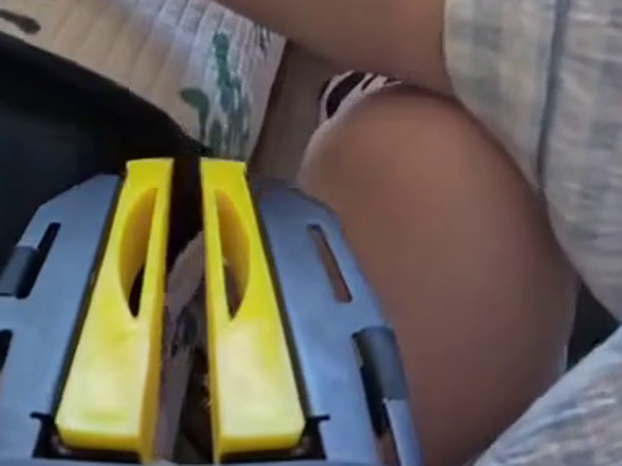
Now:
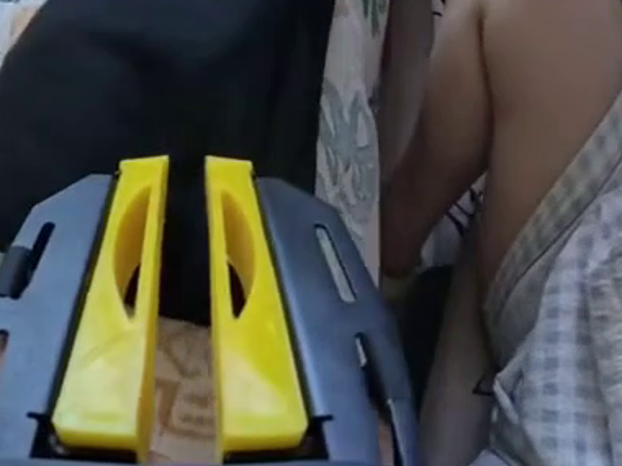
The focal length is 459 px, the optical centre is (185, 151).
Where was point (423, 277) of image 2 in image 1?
hidden
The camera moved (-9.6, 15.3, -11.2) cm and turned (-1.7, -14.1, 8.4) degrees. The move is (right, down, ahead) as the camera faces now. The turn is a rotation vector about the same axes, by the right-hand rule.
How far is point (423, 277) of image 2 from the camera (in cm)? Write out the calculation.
Same point in image 1: hidden, so can't triangulate
Depth ≈ 63.9 cm
